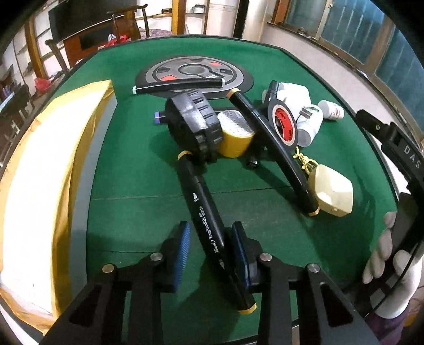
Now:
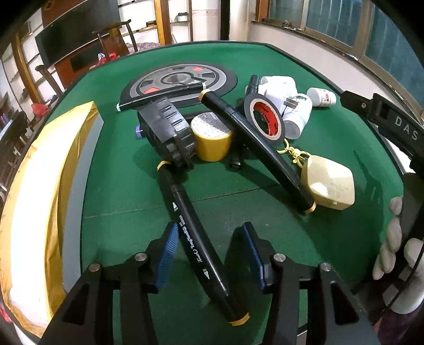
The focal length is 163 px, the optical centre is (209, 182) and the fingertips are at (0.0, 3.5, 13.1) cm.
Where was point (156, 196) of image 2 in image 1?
[173, 185]
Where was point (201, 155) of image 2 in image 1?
[221, 150]
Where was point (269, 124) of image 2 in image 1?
[283, 130]
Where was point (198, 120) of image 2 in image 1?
[223, 116]
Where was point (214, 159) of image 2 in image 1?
[233, 155]
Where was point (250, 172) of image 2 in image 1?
[264, 172]
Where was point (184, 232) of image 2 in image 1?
[203, 222]
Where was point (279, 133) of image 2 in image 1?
[293, 140]
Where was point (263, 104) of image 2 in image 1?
[282, 111]
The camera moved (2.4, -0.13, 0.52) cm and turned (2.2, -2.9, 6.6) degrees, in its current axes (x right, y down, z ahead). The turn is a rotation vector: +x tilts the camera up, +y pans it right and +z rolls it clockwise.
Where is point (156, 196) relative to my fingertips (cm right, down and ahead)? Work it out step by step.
In image 1: (173, 185)
Lens distortion: too large to triangulate
Depth by eye ≈ 14.2 cm
Right of the camera ≈ -4.8 cm
Down from the camera ≈ 1.3 cm
From the fingertips = (right, down, depth) - fingertips = (-4.8, 1.3, 14.2) - (0.0, 3.5, 13.1) = (-4.8, -2.2, 1.1) cm
Between the fingers? no
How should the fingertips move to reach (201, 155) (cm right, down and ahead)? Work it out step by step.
In image 1: (221, 150)
Lens distortion: small
With the camera's turn undone = (221, 150) rotated by (-2.2, 2.9, -6.6) degrees = (226, 155)
Parallax in x = 226 - 201 = 25 px
Pixels from centre = 226 - 209 = 17 px
Depth = (focal length · move right - pixels from centre · move ahead) / parallax = (163 · 2.4 - 17 · 0.52) / 25 = (391.2 - 8.84) / 25 = 382.36 / 25 = 15.3 cm
Right of the camera = (x - centre x) · depth / focal length = (201 - 209) · 15.3 / 163 = -0.8 cm
Down from the camera = (y - centre y) · depth / focal length = (155 - 182) · 15.3 / 163 = -2.5 cm
From the fingertips = (right, down, depth) - fingertips = (-0.8, -2.5, 15.3) - (0.0, 3.5, 13.1) = (-0.8, -6.0, 2.2) cm
Between the fingers? no
